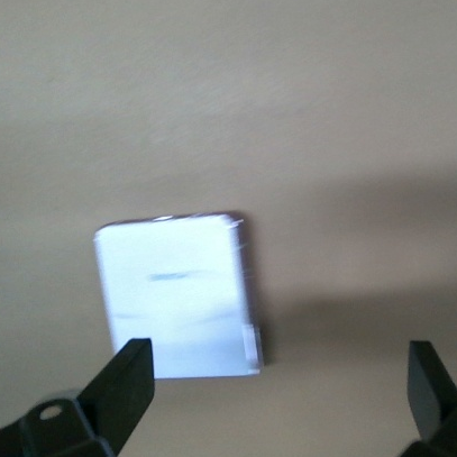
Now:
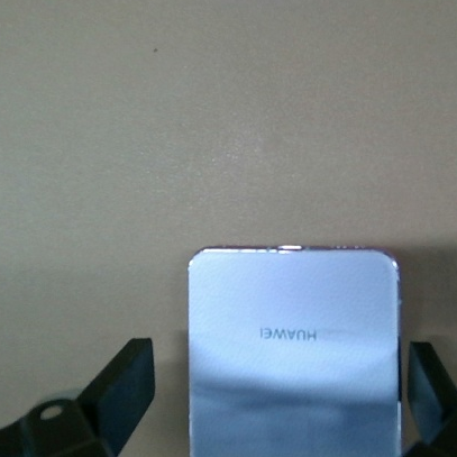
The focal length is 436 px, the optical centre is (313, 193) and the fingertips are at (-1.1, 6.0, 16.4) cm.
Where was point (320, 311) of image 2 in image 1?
[186, 259]
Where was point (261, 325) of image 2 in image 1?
[148, 272]
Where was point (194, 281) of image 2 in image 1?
[100, 248]
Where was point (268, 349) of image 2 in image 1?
[156, 289]
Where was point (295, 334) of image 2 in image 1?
[172, 276]
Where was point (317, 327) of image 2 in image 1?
[185, 270]
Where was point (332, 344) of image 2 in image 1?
[198, 280]
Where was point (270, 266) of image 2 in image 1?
[148, 233]
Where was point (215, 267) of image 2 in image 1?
[111, 238]
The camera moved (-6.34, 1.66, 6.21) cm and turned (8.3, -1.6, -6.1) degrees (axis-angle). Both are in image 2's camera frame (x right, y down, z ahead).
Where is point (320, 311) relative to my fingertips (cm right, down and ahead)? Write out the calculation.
Match in image 1: (186, 259)
Lens distortion: small
Without the rotation = (186, 259) rotated by (-8.3, 1.6, 6.1) degrees = (186, 311)
Disparity in x = 186 - 320 = -134 px
Pixels from centre = 186 - 313 = -127 px
Depth = (focal length * move right - pixels from centre * move ahead) / disparity = (436 * (-6.34) - (-127) * 6.21) / (-134) = (-2764.24 - (-788.67)) / (-134) = -1975.57 / (-134) = 14.7 cm
Right of the camera = (x - centre x) * depth / focal length = (320 - 313) * 14.7 / 436 = 0.2 cm
Down from the camera = (y - centre y) * depth / focal length = (311 - 193) * 14.7 / 436 = 4.0 cm
Offset = (right, down, depth) - fingertips = (0.2, 4.0, 14.7) - (-1.1, 6.0, 16.4) = (1.3, -2.0, -1.7) cm
Is that point where the fingertips would close? no
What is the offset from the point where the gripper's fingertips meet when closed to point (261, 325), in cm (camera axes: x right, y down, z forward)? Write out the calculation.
Match in image 1: (148, 272)
Lens distortion: small
Without the rotation = (148, 272) rotated by (-8.3, 1.6, 6.1) degrees = (145, 320)
Disparity in x = 145 - 261 = -116 px
Pixels from centre = 145 - 313 = -168 px
Depth = (focal length * move right - pixels from centre * move ahead) / disparity = (436 * (-6.34) - (-168) * 6.21) / (-116) = (-2764.24 - (-1043.28)) / (-116) = -1720.96 / (-116) = 14.8 cm
Right of the camera = (x - centre x) * depth / focal length = (261 - 313) * 14.8 / 436 = -1.8 cm
Down from the camera = (y - centre y) * depth / focal length = (325 - 193) * 14.8 / 436 = 4.5 cm
Offset = (right, down, depth) - fingertips = (-1.8, 4.5, 14.8) - (-1.1, 6.0, 16.4) = (-0.7, -1.5, -1.6) cm
Is that point where the fingertips would close? maybe
